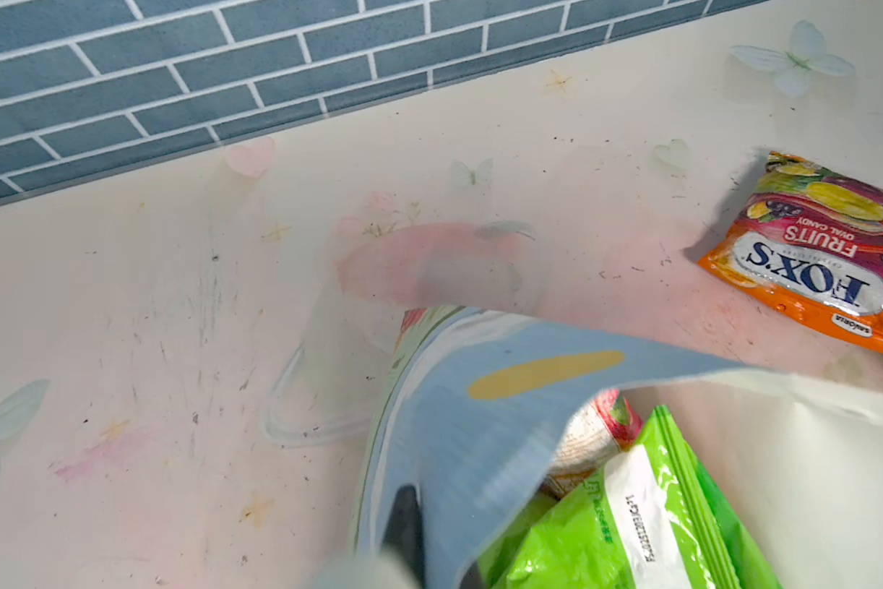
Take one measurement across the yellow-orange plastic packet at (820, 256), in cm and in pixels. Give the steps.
True size ≈ 12.3 cm
Edge pixels: (796, 320), (852, 178)
Size in the image = √((852 − 796)² + (320 − 178)²) = 153 px
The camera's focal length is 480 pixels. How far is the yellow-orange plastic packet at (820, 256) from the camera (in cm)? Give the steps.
Depth = focal length × true size ÷ size in the image = 480 × 12.3 ÷ 153 = 38.6 cm
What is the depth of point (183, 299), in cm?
44.1
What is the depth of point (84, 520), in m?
0.36
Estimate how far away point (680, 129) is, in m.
0.49
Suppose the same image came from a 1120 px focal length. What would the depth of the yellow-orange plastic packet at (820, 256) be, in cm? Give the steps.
Depth = focal length × true size ÷ size in the image = 1120 × 12.3 ÷ 153 = 90.0 cm
